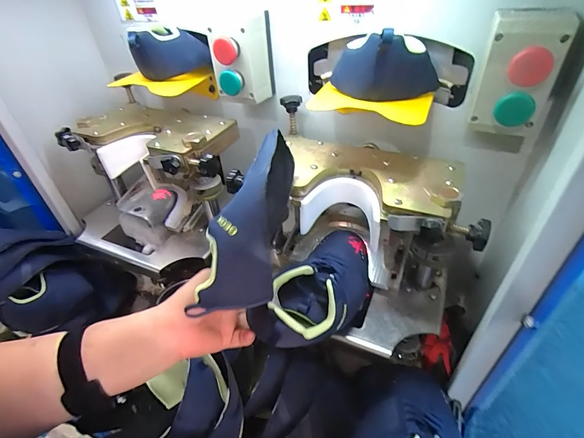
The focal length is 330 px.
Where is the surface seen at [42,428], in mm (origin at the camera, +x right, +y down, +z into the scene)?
(-235, 197, 307)

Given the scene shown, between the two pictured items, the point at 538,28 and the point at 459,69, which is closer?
the point at 538,28

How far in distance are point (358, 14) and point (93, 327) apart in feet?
1.658

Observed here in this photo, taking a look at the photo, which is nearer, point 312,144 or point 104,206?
point 312,144

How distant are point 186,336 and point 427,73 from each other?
1.389 ft

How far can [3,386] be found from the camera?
0.294m

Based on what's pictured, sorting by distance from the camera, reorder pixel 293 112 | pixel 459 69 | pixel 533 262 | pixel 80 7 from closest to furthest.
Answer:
pixel 533 262 → pixel 459 69 → pixel 293 112 → pixel 80 7

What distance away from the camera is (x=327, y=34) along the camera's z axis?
49.3 cm

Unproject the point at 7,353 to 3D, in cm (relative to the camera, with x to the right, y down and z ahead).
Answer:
(-27.0, 12.8, 30.8)

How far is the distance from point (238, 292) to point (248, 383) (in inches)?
10.77

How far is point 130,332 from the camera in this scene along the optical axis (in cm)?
32.8

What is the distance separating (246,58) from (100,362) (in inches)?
16.97

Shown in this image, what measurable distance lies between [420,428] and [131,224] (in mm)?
565

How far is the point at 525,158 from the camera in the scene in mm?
462

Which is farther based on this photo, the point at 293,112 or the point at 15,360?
the point at 293,112

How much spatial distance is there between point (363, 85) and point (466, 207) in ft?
0.927

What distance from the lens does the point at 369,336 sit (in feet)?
1.408

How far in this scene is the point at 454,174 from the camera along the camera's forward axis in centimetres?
44.7

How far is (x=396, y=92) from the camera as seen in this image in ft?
1.359

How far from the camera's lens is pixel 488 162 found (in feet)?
1.624

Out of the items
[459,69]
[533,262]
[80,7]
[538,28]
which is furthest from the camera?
[80,7]

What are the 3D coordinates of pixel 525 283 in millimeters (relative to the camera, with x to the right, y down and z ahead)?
(220, 60, 306)

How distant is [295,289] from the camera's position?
427mm
